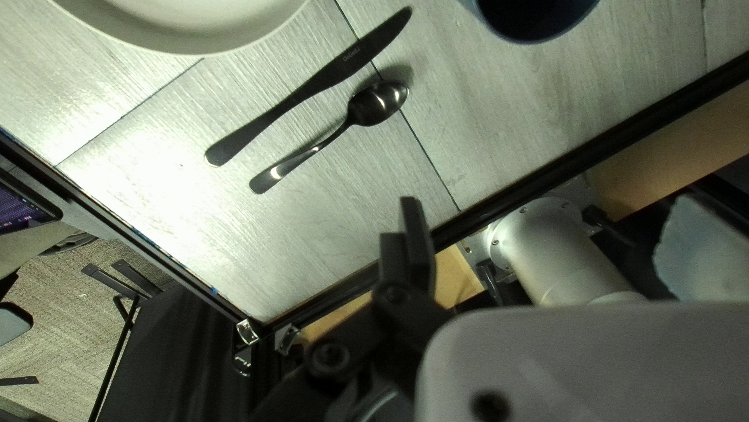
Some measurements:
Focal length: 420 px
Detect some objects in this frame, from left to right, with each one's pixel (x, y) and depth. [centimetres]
- silver table knife: [352, 59], 38.8 cm
- silver spoon: [372, 105], 40.3 cm

